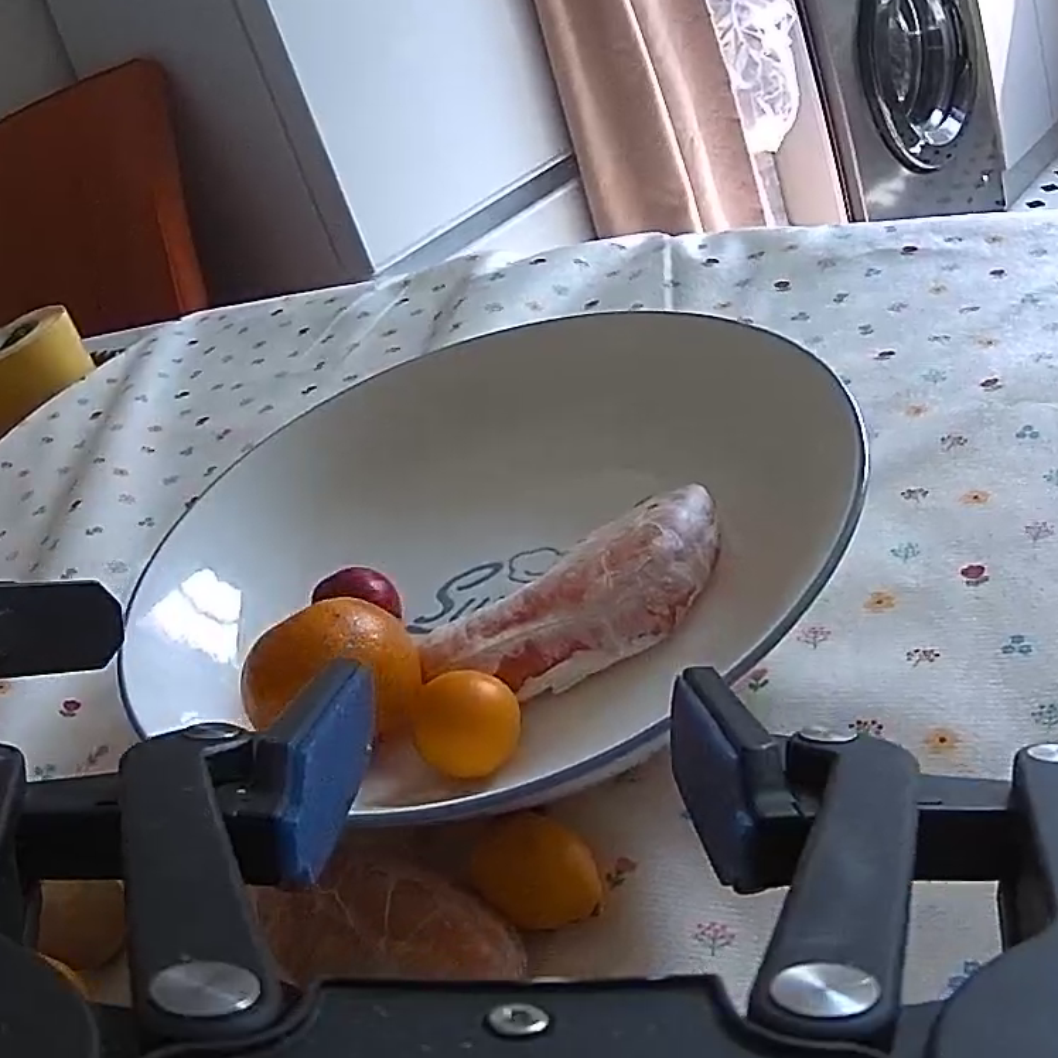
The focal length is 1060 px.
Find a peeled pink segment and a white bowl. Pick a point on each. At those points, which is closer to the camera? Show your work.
Peeled pink segment: pixel (631, 580), depth ≈ 25.1 cm
White bowl: pixel (474, 458), depth ≈ 34.6 cm
Depths: 25.1 < 34.6
Closer to the camera: peeled pink segment
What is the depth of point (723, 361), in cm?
31.2
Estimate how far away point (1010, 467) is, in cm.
27.7
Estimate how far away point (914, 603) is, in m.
0.249
